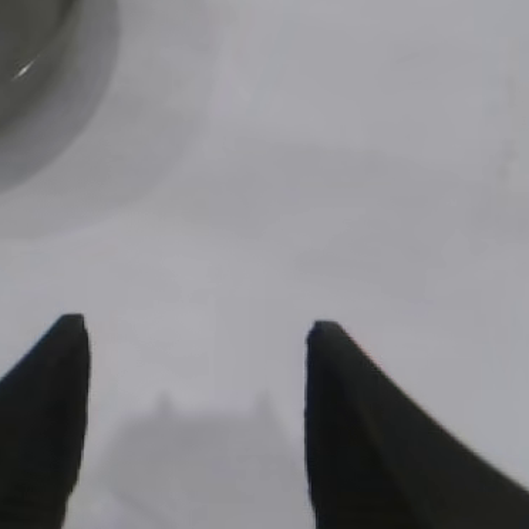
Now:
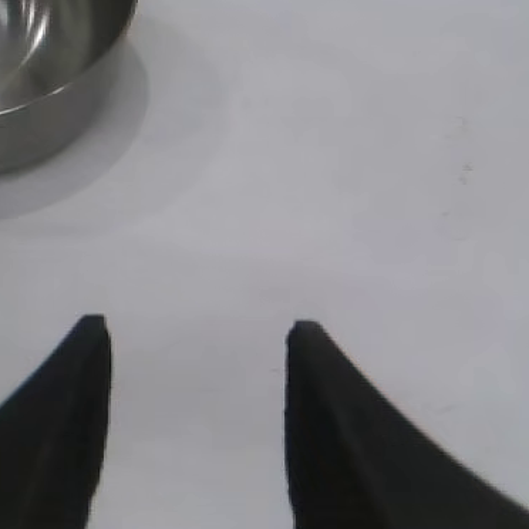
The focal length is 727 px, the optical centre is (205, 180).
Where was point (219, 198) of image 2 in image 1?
[203, 186]
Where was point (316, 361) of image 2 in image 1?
on the gripper
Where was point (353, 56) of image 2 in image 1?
out of view
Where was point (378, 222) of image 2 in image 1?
[392, 222]
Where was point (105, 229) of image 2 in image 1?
[69, 230]
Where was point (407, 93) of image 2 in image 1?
[441, 29]
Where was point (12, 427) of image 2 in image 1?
on the gripper
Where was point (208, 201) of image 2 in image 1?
[190, 190]
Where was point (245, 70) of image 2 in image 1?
out of view
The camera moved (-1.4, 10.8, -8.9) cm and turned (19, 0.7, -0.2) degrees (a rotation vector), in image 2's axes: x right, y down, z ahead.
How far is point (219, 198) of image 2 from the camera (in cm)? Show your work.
Match in image 1: (203, 186)
Lens distortion: small
With the camera's turn undone = (203, 186) rotated by (-19, -0.7, 0.2) degrees = (193, 437)
Shift in y = 437 - 198 = 239 px
Pixels from centre = 437 - 180 = 257 px
Depth = (focal length × move down - pixels from centre × move ahead) / shift = (727 × 10.8 - 257 × (-8.9)) / 239 = (7851.6 - (-2287.3)) / 239 = 10138.9 / 239 = 42.4 cm
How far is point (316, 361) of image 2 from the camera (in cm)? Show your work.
Match in image 1: it moves with the camera, so can't triangulate
Depth ≈ 10.4 cm
